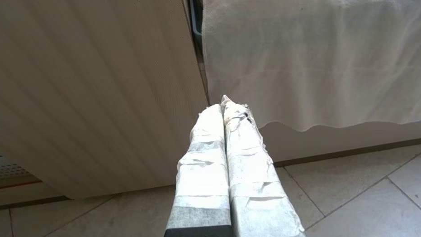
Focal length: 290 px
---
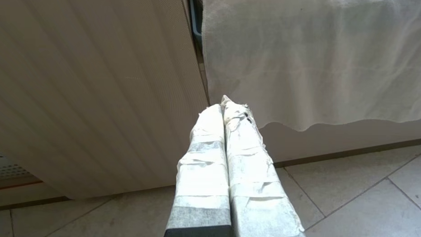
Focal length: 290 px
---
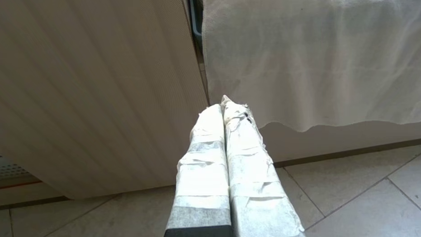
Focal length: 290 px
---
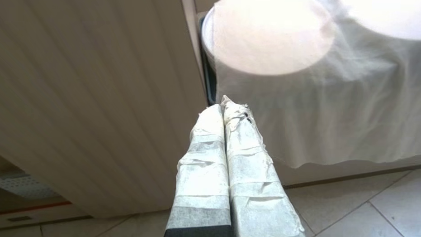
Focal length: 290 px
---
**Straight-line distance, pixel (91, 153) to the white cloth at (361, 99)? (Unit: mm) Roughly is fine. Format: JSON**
{"value_mm": 508}

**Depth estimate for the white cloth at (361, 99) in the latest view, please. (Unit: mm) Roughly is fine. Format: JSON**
{"value_mm": 520}

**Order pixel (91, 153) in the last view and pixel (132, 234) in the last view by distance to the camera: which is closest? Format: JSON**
{"value": "pixel (91, 153) in the last view"}

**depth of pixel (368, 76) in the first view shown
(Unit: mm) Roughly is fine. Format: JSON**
{"value_mm": 463}

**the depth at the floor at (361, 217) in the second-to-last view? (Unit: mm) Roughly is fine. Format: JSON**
{"value_mm": 636}

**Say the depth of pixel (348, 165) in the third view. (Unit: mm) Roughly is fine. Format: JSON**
{"value_mm": 709}

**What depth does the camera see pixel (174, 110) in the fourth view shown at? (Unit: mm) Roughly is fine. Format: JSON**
{"value_mm": 466}

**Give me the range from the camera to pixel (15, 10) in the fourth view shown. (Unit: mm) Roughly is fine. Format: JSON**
{"value_mm": 299}

